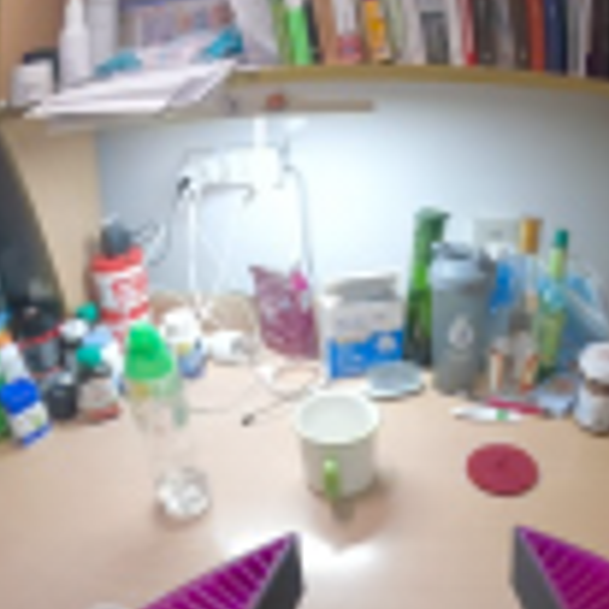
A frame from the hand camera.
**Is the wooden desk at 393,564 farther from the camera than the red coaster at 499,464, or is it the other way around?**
The red coaster is the farther one.

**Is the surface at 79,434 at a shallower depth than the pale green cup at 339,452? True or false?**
False.

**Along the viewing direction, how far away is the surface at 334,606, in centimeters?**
Somewhere near 44.0 cm.

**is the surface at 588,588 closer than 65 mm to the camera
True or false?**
False.

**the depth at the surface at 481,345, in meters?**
Around 0.710 m.

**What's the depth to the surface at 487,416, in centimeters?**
Around 68.3 cm.

